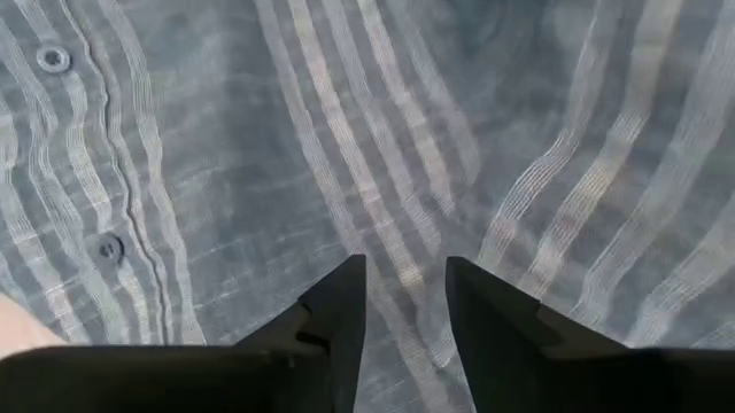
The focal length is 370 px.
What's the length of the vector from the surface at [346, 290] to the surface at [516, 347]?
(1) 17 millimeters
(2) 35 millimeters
2
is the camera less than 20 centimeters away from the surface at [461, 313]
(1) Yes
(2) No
1
